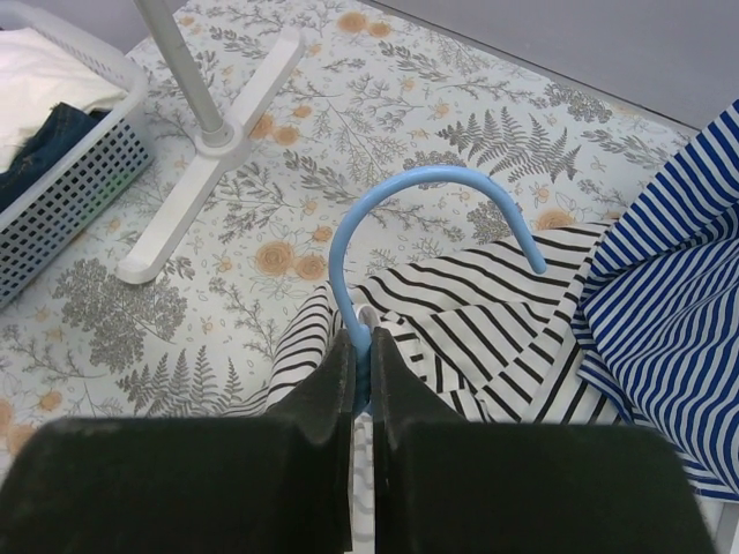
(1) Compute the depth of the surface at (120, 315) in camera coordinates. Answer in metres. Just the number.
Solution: 0.454
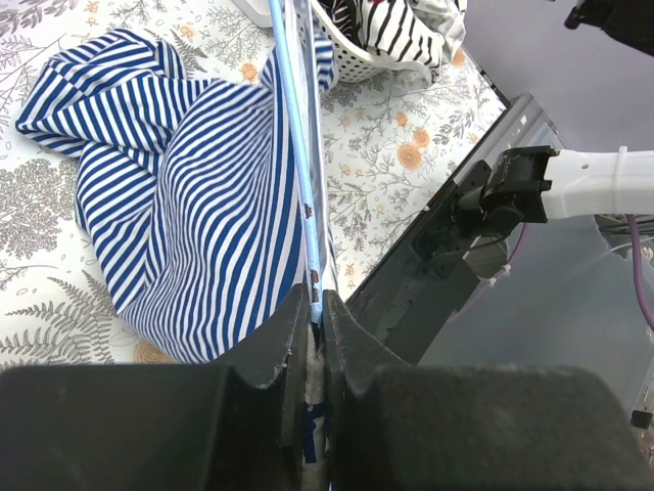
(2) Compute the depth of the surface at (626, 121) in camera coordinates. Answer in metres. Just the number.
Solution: 0.625
